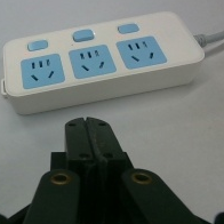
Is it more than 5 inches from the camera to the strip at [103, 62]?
yes
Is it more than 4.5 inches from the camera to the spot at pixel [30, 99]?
yes
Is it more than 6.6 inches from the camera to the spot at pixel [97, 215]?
no
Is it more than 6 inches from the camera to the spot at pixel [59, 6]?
yes
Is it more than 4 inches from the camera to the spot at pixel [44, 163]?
yes
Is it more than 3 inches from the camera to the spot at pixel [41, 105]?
yes
